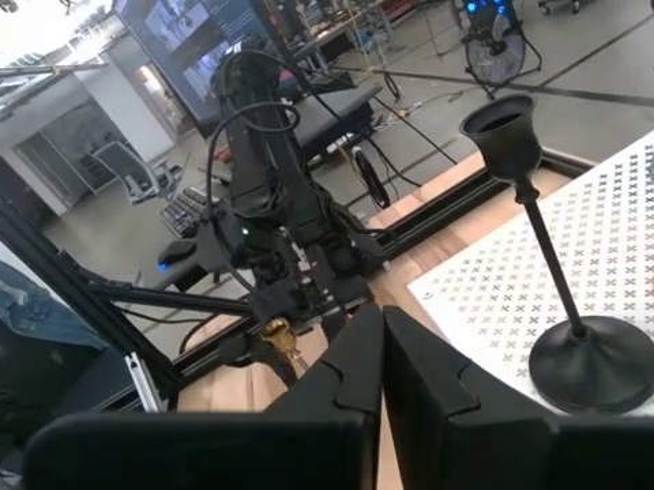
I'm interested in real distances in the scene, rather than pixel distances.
- pixel column 350, row 49 to pixel column 3, row 102 straight line: 3.44 m.
- dist pixel column 408, row 68 to pixel column 643, row 316: 4.91 m.
- measured depth of pixel column 314, row 109: 1.31 m.
- which nearer pixel column 643, row 316 vs pixel column 408, row 68: Pixel column 643, row 316.
- lens-to-pixel column 3, row 102 distance: 4.20 m.
- nearer item, pixel column 350, row 49 vs pixel column 382, row 226: Pixel column 382, row 226.
- pixel column 247, row 358 depth value: 0.51 m.
- point-to-point distance pixel column 314, row 109–pixel column 382, row 226: 0.61 m.
